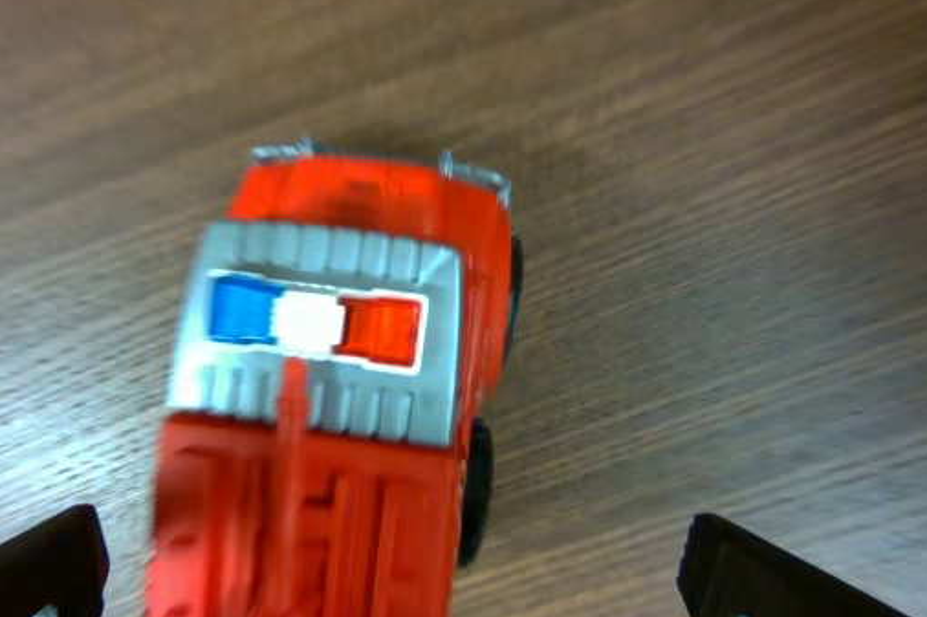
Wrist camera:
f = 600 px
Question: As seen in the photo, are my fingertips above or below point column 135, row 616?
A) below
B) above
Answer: B) above

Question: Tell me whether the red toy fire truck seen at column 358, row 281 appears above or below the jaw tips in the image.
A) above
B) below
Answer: A) above

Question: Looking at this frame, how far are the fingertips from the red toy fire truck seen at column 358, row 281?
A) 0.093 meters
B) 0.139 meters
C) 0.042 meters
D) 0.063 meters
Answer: C) 0.042 meters

